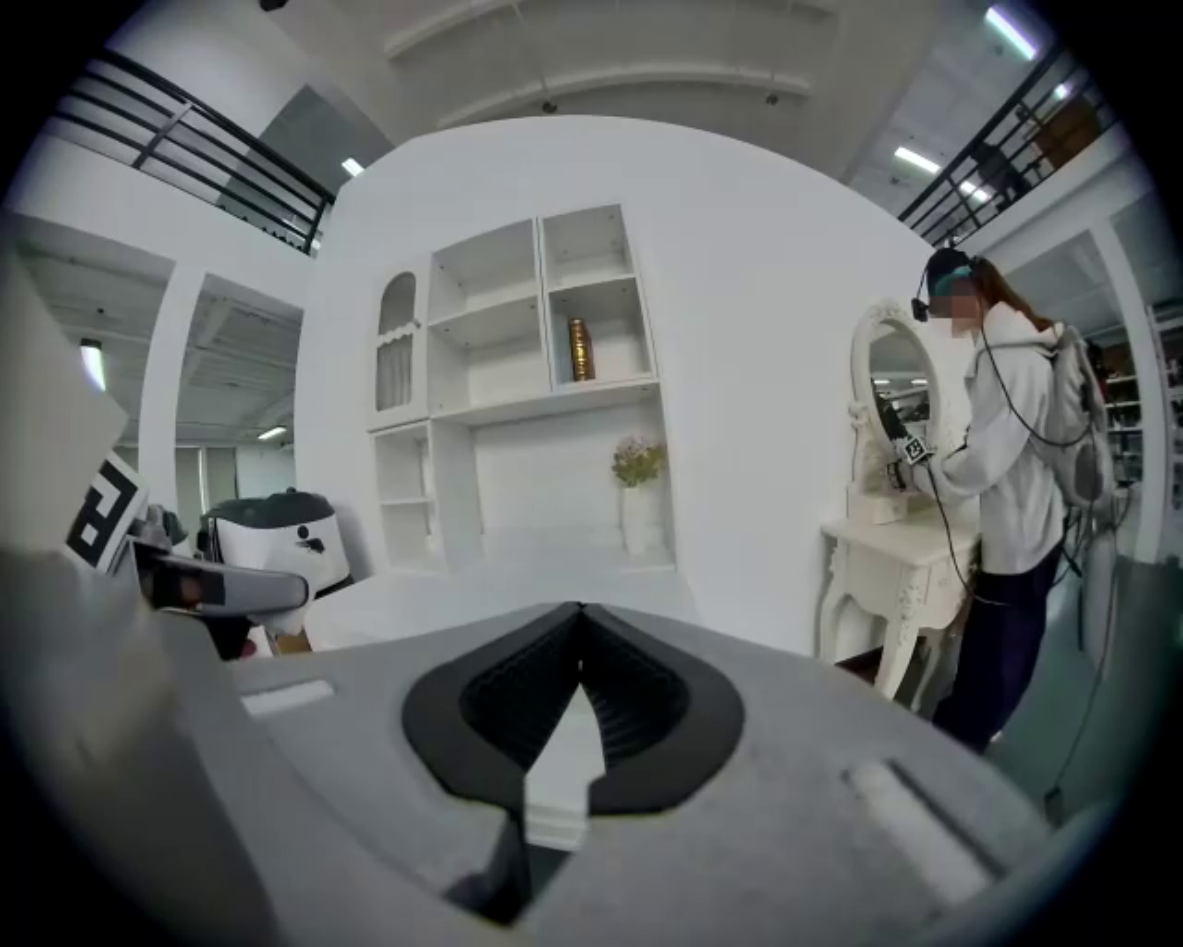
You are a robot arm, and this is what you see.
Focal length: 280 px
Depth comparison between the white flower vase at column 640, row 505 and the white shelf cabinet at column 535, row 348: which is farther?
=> white shelf cabinet
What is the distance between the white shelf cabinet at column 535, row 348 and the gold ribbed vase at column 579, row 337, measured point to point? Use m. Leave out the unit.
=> 0.254
